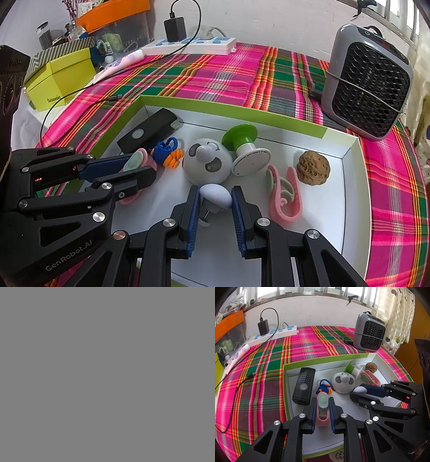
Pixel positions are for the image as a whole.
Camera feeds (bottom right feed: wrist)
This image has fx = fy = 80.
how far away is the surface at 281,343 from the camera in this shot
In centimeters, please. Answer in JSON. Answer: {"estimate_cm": 25.1}
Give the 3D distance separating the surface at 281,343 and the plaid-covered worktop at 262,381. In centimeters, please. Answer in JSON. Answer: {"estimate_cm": 16.8}
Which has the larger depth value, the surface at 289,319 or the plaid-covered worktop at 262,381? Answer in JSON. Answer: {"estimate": "surface at 289,319"}
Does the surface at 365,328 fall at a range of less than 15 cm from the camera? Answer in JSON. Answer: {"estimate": false}
